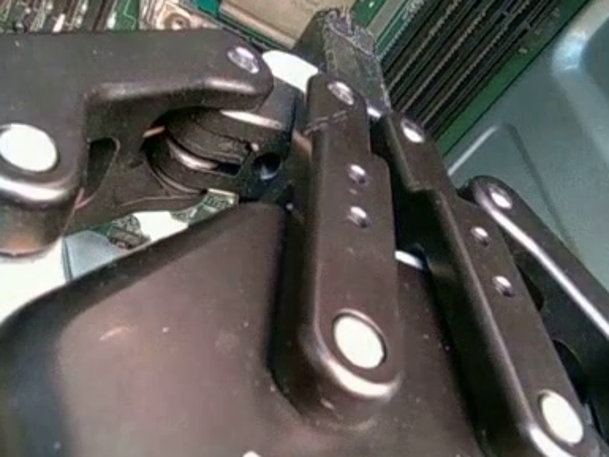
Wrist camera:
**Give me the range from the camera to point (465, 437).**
approximately 6.9cm

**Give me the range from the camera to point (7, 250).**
approximately 6.8cm

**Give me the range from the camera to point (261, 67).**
approximately 10.6cm

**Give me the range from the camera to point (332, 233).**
approximately 7.5cm

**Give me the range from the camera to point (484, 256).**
approximately 8.8cm

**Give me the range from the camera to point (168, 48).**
approximately 9.5cm

